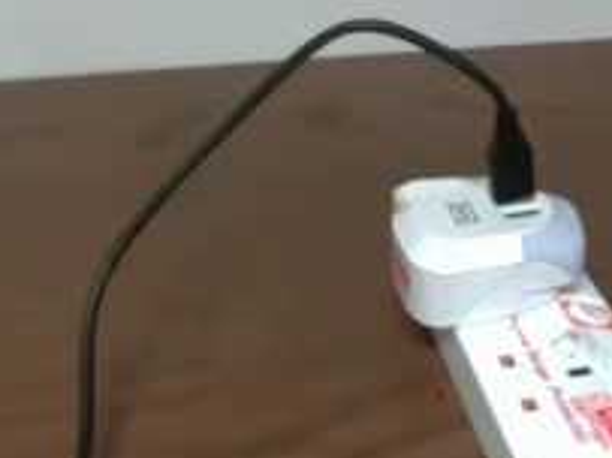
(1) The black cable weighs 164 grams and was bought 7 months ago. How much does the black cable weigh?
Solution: 164 grams
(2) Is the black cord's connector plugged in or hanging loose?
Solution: Plugged in
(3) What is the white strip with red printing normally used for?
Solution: It is a surge protector, used to power electrical devices while guarding them against voltage spikes.
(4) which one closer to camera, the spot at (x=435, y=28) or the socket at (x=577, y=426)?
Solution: The socket at (x=577, y=426)
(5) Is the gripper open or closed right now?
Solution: I can't tell, because no part of the gripper is visible in the photo.
